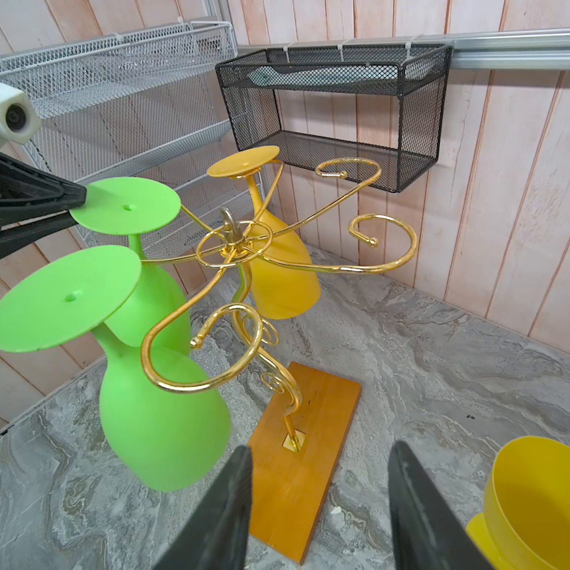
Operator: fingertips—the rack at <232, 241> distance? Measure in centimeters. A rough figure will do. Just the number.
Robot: 17
